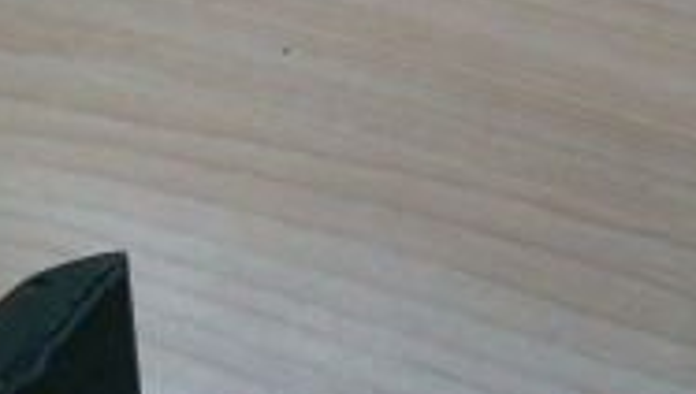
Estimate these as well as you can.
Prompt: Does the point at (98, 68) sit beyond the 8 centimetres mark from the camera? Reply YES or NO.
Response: YES

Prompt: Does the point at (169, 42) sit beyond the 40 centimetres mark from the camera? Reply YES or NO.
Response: NO

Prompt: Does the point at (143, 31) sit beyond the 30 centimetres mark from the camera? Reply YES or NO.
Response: NO

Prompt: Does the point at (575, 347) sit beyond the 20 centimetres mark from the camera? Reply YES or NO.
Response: NO

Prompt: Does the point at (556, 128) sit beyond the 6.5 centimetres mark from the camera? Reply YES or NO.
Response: YES

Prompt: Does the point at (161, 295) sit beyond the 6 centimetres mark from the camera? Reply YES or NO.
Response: YES

